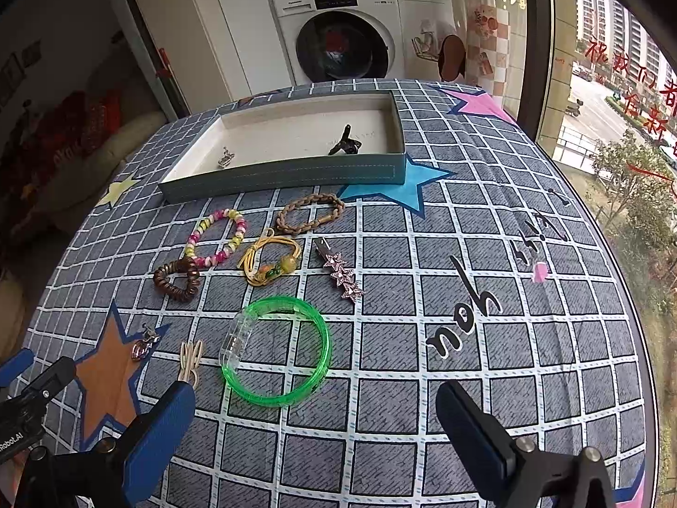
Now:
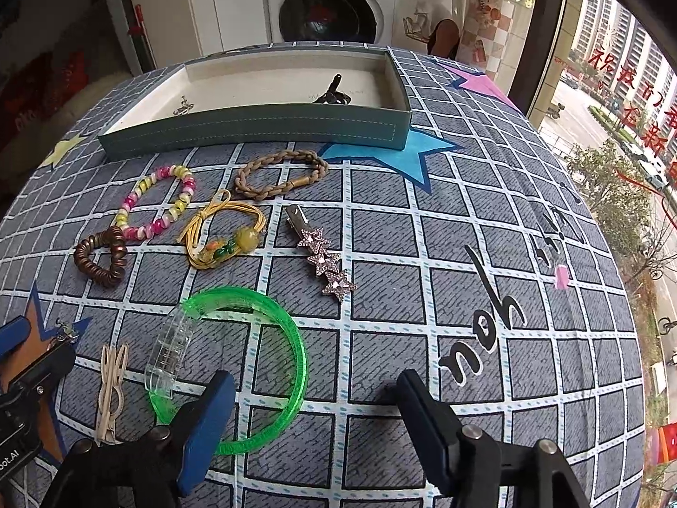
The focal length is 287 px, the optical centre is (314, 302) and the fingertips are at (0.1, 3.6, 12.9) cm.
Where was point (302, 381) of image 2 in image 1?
[327, 354]
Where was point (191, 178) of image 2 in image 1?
[242, 219]
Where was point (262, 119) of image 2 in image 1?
[292, 170]
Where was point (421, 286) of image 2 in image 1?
[413, 289]
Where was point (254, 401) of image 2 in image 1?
[295, 371]
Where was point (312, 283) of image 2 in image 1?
[334, 291]
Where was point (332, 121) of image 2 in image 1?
[346, 168]
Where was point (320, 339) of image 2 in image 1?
[340, 328]
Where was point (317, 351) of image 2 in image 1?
[338, 336]
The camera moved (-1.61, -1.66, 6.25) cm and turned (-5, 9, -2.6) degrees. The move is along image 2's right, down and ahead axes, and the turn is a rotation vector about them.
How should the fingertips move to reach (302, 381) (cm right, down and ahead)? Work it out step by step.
In image 1: (327, 354)
Lens distortion: small
Without the rotation = (327, 354) rotated by (5, -9, 2.6) degrees = (280, 328)
Shift in y = 328 - 381 = -53 px
Pixels from centre = 328 - 302 = 26 px
Depth = (focal length * move down - pixels from centre * move ahead) / shift = (287 * (-1.66) - 26 * 6.25) / (-53) = (-476.42 - 162.5) / (-53) = -638.92 / (-53) = 12.1 cm
Right of the camera = (x - centre x) * depth / focal length = (302 - 314) * 12.1 / 287 = -0.5 cm
Down from the camera = (y - centre y) * depth / focal length = (381 - 302) * 12.1 / 287 = 3.3 cm
From the fingertips = (right, down, depth) - fingertips = (-0.5, 3.3, 12.1) - (0.1, 3.6, 12.9) = (-0.6, -0.3, -0.8) cm
Would the fingertips close on that exact spot? yes
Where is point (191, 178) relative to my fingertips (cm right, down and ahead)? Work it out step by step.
In image 1: (242, 219)
Lens distortion: too large to triangulate
Depth ≈ 18.3 cm
Right of the camera ≈ -9.0 cm
Down from the camera ≈ -9.1 cm
From the fingertips = (right, down, depth) - fingertips = (-9.0, -9.1, 18.3) - (0.1, 3.6, 12.9) = (-9.1, -12.7, 5.4) cm
Would the fingertips close on that exact spot? no
